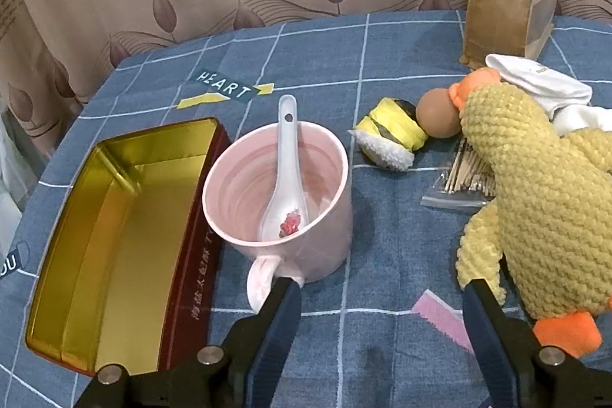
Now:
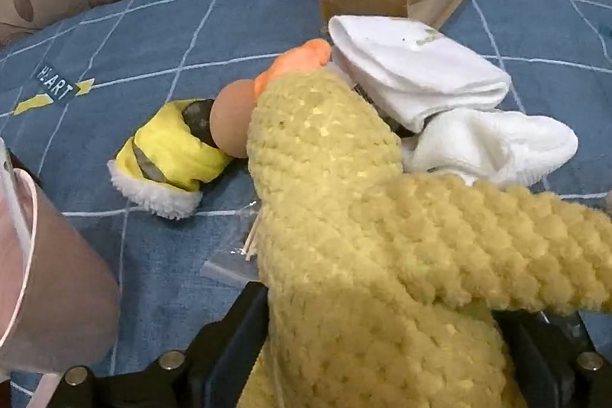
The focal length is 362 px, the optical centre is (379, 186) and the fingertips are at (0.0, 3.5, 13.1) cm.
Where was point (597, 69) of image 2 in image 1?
out of view
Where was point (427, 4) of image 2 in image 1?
[533, 45]
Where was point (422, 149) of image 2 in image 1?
[558, 124]
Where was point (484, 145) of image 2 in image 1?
[588, 121]
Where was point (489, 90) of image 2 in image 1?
[582, 96]
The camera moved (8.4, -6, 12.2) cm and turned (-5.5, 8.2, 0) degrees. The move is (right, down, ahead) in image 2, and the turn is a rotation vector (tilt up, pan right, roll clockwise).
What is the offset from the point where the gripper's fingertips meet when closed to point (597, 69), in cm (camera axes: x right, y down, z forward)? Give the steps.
Match in image 1: out of view, so can't triangulate
Estimated depth ≈ 26.3 cm
Right of the camera ≈ 19.1 cm
Down from the camera ≈ -10.3 cm
From the fingertips = (right, down, depth) - fingertips = (19.1, -10.3, 26.3) - (0.0, 3.5, 13.1) = (19.1, -13.8, 13.2) cm
Would closing now pinch that exact spot? no
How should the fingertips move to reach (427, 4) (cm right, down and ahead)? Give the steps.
Match in image 1: (533, 45)
Lens distortion: too large to triangulate
Estimated depth ≈ 22.9 cm
Right of the camera ≈ 3.3 cm
Down from the camera ≈ -12.8 cm
From the fingertips = (right, down, depth) - fingertips = (3.3, -12.8, 22.9) - (0.0, 3.5, 13.1) = (3.3, -16.3, 9.8) cm
Would closing now pinch that exact spot? no
